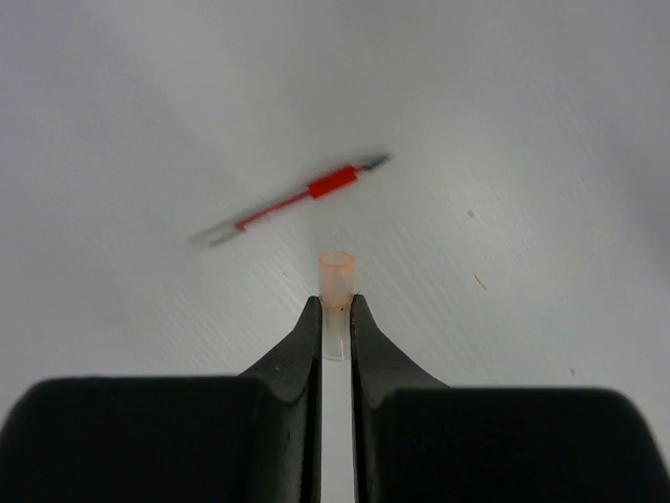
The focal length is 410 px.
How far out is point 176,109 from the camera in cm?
23.2

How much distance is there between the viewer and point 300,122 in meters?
0.236

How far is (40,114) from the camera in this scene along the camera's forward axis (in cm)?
23.0

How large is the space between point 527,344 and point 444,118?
0.160m

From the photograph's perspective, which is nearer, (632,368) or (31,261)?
(31,261)

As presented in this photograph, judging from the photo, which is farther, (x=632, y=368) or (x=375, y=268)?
(x=632, y=368)

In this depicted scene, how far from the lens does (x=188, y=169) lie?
240 mm

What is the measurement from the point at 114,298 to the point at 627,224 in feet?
1.080

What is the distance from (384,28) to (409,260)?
0.134m

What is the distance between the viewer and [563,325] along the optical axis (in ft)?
0.900

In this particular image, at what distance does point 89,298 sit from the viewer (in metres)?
0.257

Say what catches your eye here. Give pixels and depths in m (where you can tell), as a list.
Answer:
- slim red pen (293, 199): 0.246 m
- short pale orange pen cap (336, 281)

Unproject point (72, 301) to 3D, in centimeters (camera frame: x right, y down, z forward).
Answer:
(-17.0, 3.0, 25.7)

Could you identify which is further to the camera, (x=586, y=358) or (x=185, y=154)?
(x=586, y=358)

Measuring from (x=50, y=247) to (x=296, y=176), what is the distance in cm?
15.8

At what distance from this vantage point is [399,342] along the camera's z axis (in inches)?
10.74

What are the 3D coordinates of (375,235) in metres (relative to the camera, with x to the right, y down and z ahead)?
(0.021, -0.011, 0.254)

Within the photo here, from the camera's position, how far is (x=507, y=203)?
9.92 inches
